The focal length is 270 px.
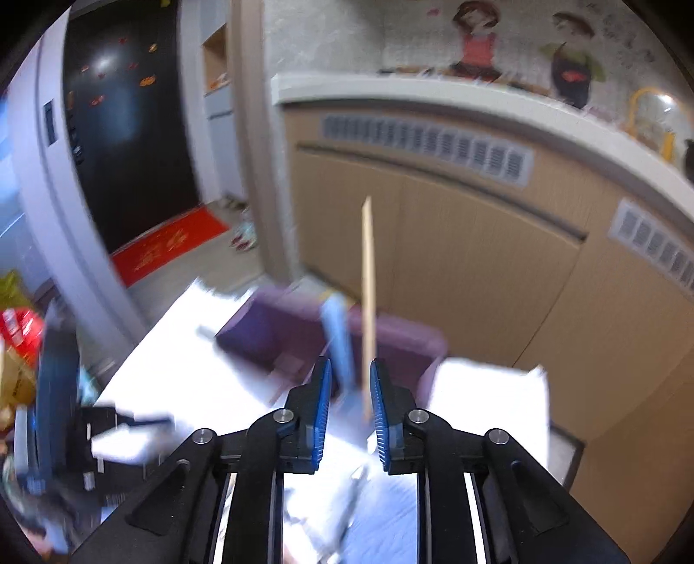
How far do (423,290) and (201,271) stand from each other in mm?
1213

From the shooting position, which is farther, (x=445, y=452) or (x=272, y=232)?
(x=272, y=232)

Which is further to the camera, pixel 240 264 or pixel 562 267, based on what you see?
pixel 240 264

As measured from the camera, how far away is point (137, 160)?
4.635ft

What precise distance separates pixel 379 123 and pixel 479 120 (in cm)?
25.6

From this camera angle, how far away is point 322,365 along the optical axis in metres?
0.109

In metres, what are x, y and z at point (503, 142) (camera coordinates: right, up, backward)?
(0.298, 0.290, -0.389)

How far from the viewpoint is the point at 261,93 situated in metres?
0.673

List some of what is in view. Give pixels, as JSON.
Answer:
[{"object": "pale wooden chopstick", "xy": [368, 304]}]

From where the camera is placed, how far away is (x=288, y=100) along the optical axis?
68.3cm

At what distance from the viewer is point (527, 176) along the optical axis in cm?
39.1

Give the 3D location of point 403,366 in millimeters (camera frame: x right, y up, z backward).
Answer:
(49, -64, -227)

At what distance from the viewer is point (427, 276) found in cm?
72.1

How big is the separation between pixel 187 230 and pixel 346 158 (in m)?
1.608

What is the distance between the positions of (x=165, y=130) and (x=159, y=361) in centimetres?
213.6

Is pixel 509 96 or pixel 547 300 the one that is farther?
pixel 547 300

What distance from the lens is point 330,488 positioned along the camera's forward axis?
8.38 inches

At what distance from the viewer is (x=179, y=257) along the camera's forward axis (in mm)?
1475
